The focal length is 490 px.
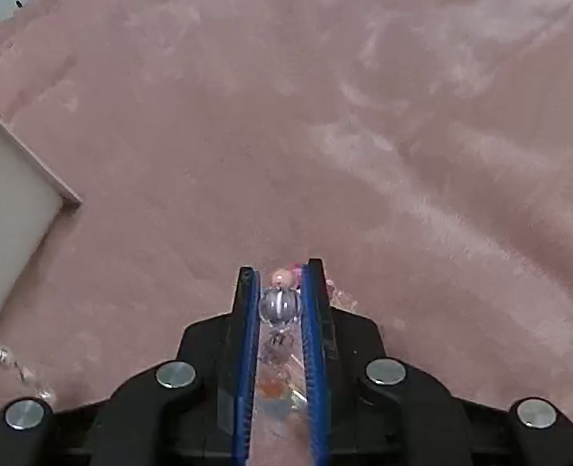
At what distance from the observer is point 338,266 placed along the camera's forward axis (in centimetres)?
22.7

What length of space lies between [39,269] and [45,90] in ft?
0.806

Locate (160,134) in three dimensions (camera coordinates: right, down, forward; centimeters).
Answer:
(-9.2, -7.0, 34.3)

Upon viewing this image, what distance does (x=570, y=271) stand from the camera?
0.564 feet

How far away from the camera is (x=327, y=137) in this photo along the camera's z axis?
0.918 ft

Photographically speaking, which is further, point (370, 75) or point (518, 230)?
point (370, 75)

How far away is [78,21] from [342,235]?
17.97 inches

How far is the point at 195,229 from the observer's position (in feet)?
0.915

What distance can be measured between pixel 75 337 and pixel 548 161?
271 millimetres

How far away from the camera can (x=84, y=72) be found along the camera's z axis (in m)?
0.446

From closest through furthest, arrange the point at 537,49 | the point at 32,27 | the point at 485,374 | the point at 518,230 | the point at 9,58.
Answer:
the point at 485,374
the point at 518,230
the point at 537,49
the point at 9,58
the point at 32,27

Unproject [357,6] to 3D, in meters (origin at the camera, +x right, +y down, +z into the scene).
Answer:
(0.056, -0.175, 0.350)

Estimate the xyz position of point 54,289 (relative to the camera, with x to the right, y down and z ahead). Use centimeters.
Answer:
(-15.1, 4.2, 29.5)

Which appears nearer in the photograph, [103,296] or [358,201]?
[358,201]

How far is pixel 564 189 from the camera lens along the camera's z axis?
0.624ft

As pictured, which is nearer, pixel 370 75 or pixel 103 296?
pixel 103 296

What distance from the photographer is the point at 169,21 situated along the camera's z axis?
436 mm

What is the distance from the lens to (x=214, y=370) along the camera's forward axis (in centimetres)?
8.3

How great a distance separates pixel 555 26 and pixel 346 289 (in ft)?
0.665

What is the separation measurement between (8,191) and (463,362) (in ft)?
0.955

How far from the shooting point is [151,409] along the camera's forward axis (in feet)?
0.234

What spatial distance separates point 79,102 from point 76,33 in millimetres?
142

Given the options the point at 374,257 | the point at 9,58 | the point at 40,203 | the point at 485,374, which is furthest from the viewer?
the point at 9,58
